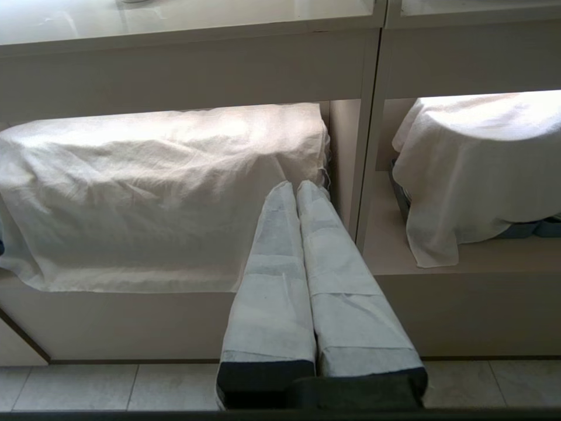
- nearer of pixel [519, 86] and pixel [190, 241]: pixel [519, 86]
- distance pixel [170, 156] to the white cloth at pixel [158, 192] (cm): 8.1
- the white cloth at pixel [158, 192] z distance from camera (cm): 76.3
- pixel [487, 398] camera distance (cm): 98.2
